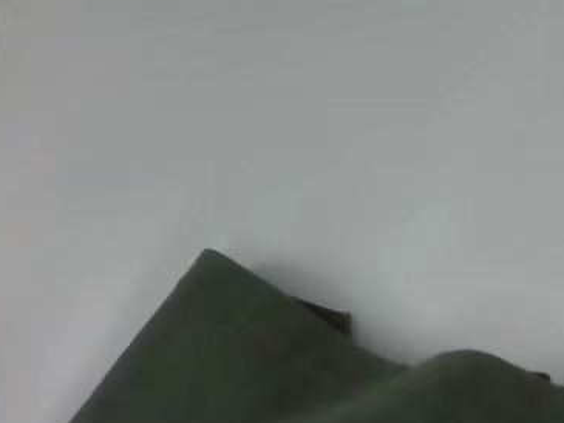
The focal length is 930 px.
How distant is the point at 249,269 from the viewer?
14.46 inches

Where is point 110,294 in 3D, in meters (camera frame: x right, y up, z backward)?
(-0.077, -0.037, -0.414)

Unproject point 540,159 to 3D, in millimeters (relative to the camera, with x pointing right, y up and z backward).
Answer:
(85, 17, -314)

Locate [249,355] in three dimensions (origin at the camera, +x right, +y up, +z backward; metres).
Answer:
(-0.012, -0.052, -0.336)

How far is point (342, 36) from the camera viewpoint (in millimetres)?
429

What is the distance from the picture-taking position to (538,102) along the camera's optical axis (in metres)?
0.330

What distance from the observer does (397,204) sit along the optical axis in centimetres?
34.0

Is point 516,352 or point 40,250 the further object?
point 40,250

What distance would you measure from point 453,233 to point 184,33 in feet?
0.865

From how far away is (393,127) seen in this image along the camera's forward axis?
36.8 cm

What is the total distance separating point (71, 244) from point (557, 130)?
0.808ft

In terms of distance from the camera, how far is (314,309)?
1.100 ft

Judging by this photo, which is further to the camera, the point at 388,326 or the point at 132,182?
the point at 132,182

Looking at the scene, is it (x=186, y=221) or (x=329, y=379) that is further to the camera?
(x=186, y=221)

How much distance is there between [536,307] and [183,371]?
0.137 m

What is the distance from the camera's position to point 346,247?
1.121 feet

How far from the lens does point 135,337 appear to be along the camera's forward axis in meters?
0.384

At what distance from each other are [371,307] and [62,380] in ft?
0.501

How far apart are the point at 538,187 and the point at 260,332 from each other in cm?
10.9

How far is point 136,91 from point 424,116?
0.211 m

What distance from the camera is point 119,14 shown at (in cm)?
60.1

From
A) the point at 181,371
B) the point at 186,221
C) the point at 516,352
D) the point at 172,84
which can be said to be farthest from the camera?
the point at 172,84

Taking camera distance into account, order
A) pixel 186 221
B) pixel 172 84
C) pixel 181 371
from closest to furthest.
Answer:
1. pixel 181 371
2. pixel 186 221
3. pixel 172 84
